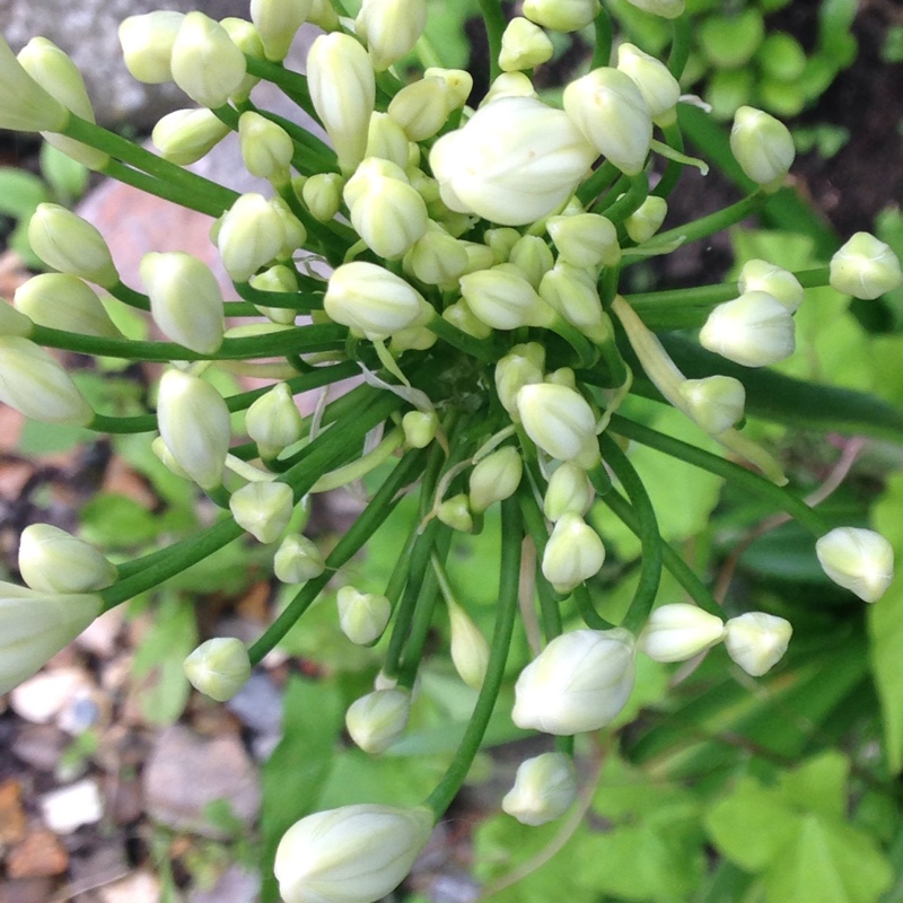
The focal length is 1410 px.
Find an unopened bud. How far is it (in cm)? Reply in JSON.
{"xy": [857, 561], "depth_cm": 19.3}
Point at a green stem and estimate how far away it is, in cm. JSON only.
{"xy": [493, 665], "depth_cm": 19.0}
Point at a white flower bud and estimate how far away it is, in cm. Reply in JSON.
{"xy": [511, 161], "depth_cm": 16.5}
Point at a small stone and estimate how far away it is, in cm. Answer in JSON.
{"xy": [72, 806], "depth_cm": 49.3}
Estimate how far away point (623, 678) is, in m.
0.177
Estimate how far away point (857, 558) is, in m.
0.194
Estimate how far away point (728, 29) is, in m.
0.441
